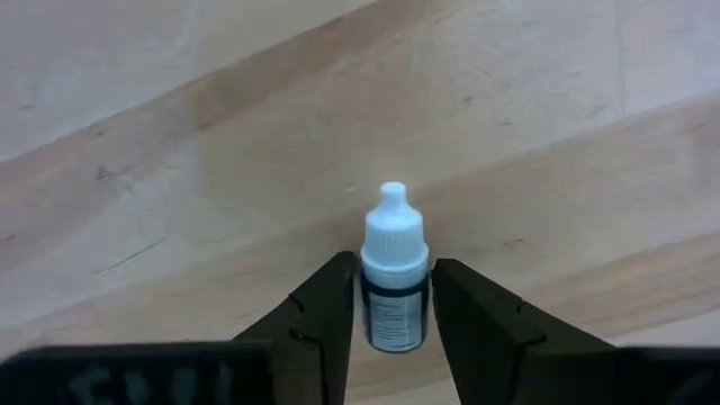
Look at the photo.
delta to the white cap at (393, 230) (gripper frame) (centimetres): 0.3 to the left, 1.9 up, 1.4 back
